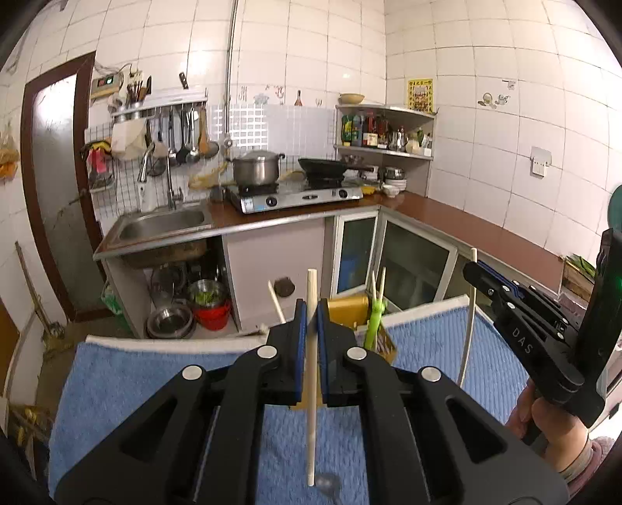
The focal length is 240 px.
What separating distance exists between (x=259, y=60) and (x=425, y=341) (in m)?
1.71

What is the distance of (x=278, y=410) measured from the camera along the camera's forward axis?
12.72 inches

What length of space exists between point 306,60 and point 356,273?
1.56 meters

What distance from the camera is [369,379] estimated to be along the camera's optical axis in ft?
0.20

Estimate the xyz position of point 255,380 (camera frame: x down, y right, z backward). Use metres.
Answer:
(0.039, -0.016, -0.061)

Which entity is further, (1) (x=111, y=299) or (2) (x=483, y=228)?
(2) (x=483, y=228)

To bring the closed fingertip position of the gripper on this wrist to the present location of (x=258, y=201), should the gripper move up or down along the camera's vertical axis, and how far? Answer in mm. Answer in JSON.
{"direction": "up", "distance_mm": 248}

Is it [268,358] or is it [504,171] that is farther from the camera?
[504,171]

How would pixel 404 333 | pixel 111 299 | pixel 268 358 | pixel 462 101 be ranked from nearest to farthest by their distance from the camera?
pixel 268 358 < pixel 404 333 < pixel 111 299 < pixel 462 101

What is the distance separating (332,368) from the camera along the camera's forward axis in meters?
0.07

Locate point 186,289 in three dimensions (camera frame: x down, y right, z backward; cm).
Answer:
(24.2, -70.7, -122.7)

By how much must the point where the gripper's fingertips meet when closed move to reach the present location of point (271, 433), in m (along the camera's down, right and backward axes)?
(0.250, -0.060, -0.152)

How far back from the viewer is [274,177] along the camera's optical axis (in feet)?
3.98

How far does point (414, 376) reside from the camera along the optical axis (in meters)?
0.06

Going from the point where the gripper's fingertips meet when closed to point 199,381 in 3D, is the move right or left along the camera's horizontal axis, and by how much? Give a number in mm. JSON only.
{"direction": "left", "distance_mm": 33}

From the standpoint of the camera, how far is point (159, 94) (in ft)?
3.22

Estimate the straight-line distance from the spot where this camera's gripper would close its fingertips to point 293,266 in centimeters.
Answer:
121.8

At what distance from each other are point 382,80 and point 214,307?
7.170ft

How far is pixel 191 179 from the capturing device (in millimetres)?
1271

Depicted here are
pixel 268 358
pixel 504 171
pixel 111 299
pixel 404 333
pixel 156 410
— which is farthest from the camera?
pixel 504 171

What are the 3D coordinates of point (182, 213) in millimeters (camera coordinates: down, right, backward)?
(-180, -682, -1141)

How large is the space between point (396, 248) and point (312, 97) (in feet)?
3.94

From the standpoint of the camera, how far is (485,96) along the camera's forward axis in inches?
39.74

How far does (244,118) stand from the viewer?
1.33m

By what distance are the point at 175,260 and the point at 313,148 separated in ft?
4.01

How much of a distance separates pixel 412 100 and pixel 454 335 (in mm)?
1816

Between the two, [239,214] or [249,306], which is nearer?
[239,214]
